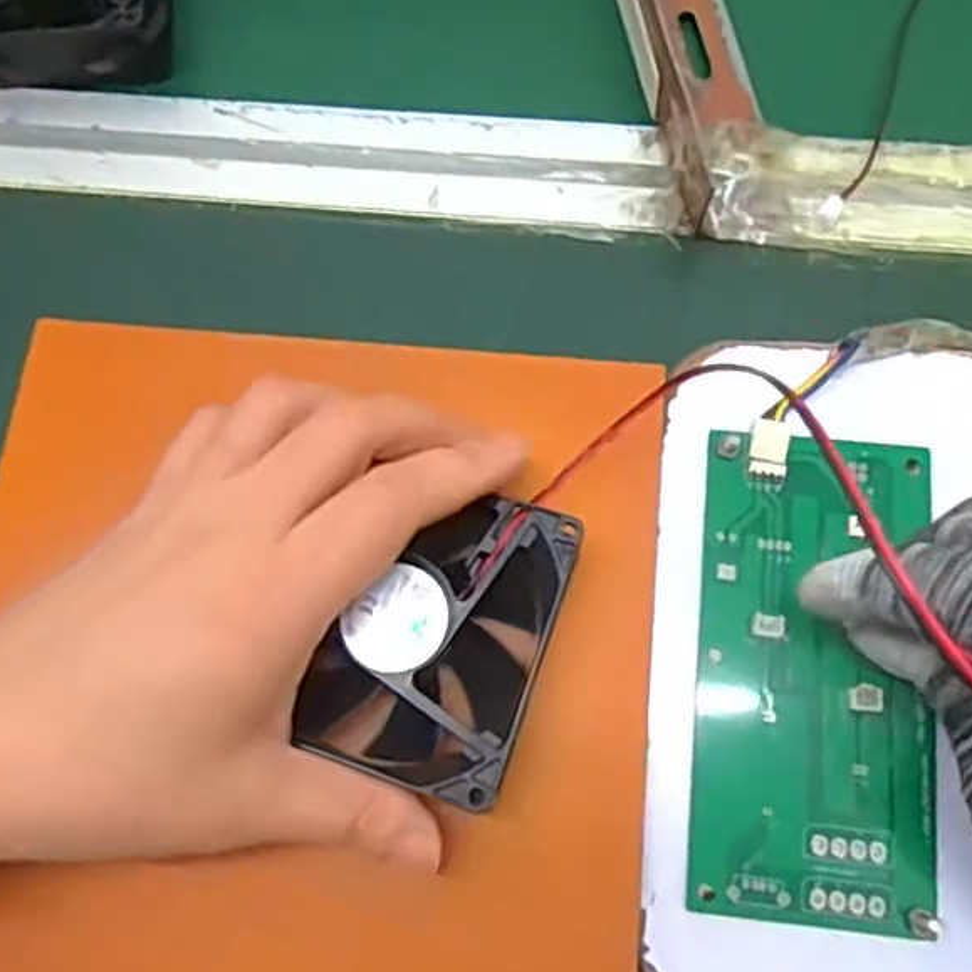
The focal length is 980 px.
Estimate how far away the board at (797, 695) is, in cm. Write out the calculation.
Edges: (853, 442), (834, 929)
Physical size ≈ 13.7 cm
Size in pixels = sqrt((853 - 834)^2 + (929 - 442)^2) = 487 px
Depth = focal length * physical size / size in pixels = 980 * 13.7 / 487 = 27.6 cm
